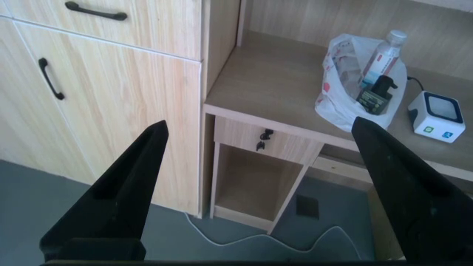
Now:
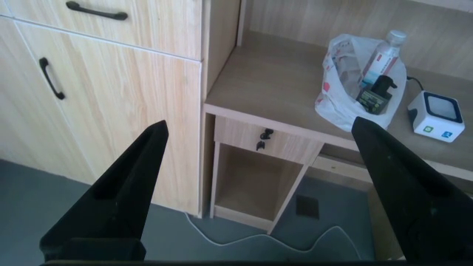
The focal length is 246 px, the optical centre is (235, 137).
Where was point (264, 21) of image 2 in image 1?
[264, 21]
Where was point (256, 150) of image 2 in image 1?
[256, 150]
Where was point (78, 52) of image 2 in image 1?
[78, 53]
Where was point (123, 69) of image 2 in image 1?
[123, 69]
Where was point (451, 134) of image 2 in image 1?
[451, 134]
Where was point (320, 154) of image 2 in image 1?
[320, 155]
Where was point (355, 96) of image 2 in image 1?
[355, 96]
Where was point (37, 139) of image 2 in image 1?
[36, 139]
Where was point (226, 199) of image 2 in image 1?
[226, 199]
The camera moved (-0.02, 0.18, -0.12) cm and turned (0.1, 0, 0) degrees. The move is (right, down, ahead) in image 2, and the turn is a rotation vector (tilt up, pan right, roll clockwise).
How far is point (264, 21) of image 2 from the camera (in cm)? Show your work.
In image 1: (264, 21)
Lens distortion: small
Corrected for the turn = (264, 21) rotated by (-0.1, 0, 0) degrees = (264, 22)
Shift in y = 22 − 21 = 1 px, too small to triangulate
Estimated depth ≈ 76.6 cm
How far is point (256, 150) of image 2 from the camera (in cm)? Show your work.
In image 1: (256, 150)
Lens distortion: small
Corrected for the turn = (256, 150) rotated by (-0.1, 0, 0) degrees = (256, 150)
Shift in x = 256 − 256 = 0 px, too small to triangulate
Estimated depth ≈ 62.0 cm
